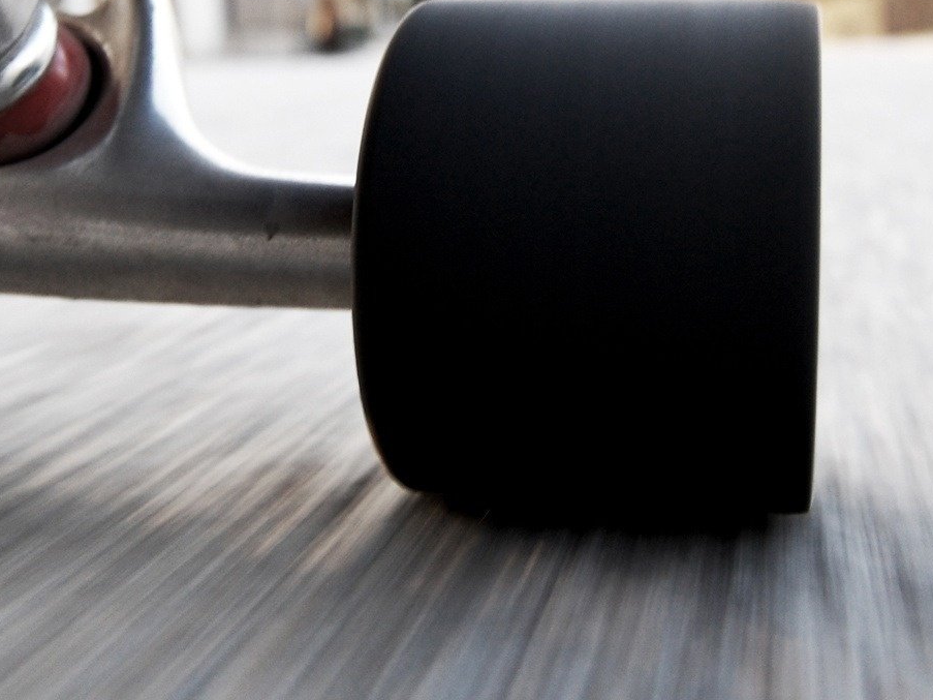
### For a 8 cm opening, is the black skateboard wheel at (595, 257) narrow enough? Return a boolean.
true

